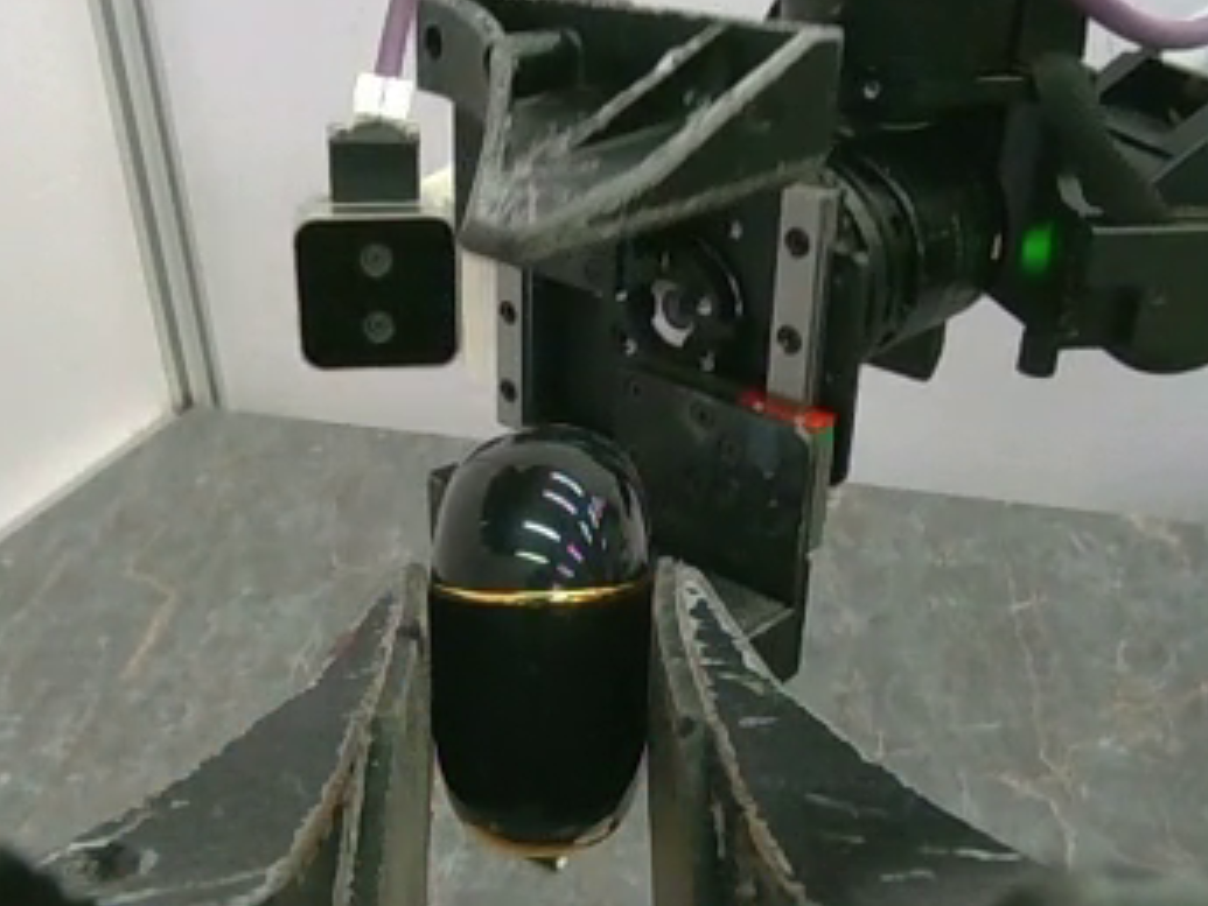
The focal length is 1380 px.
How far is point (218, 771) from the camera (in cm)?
9.2
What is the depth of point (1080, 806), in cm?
56.0
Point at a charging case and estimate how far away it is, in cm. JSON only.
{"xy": [540, 683], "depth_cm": 13.2}
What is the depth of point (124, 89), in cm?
92.3
